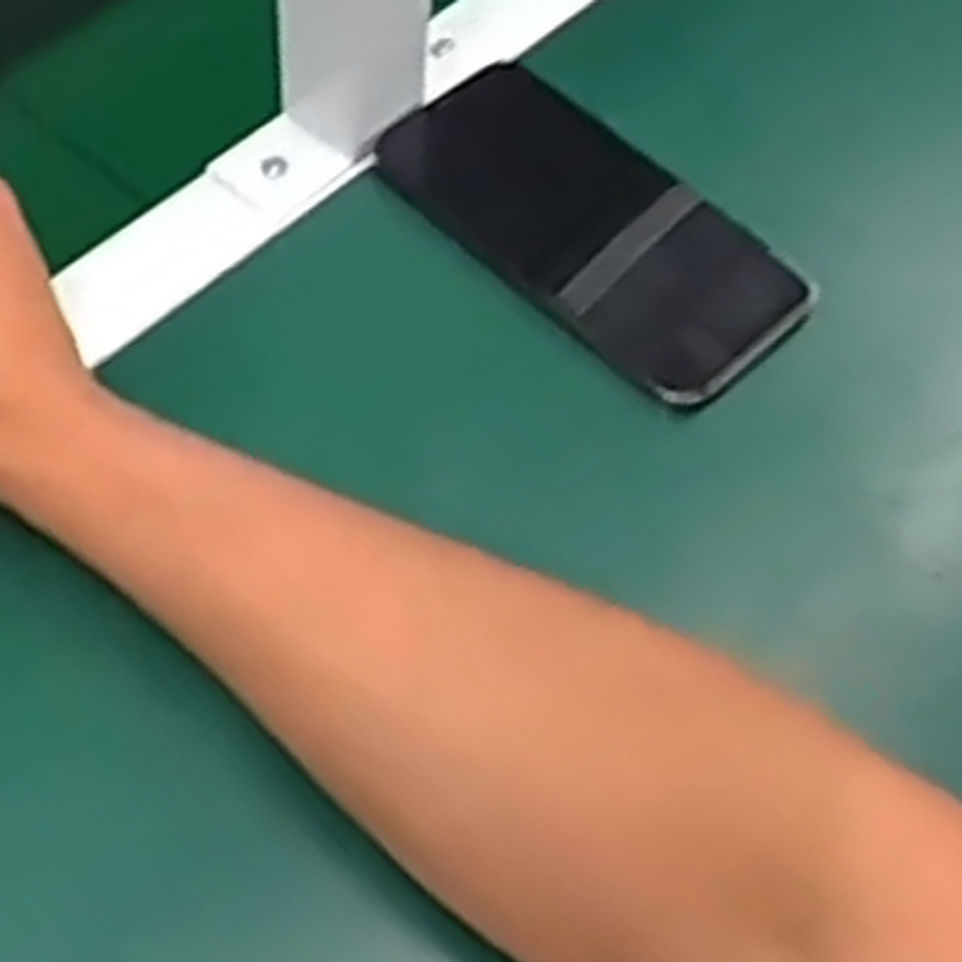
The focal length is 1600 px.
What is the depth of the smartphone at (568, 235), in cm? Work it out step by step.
Edges: (431, 101), (757, 361)
Real span parallel to the image plane ≈ 15.4 cm
Span in the image = sqrt((757 - 431)^2 + (361 - 101)^2) = 417 px
Depth = focal length * real span / span in the image = 1600 * 15.4 / 417 = 59.1 cm
